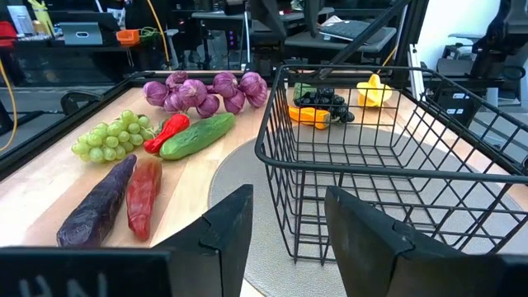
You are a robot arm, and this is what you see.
Shove the dark purple eggplant away from the red pepper at (176, 124): does it go left or right in this picture?
=> left
If a divider were set up midway between the red pepper at (176, 124) and the dark purple eggplant, which compartment would the red pepper at (176, 124) end up in, from the camera's view: right or left?
=> right
A helper must lay a rope straight from the camera to one object. Which requires the longest rope, the dark purple eggplant or the red pepper at (176, 124)?
=> the red pepper
If they were matching objects, which would take up more pixels in this wrist-camera shot, the red pepper at (176, 124) or the dark purple eggplant?
=> the dark purple eggplant
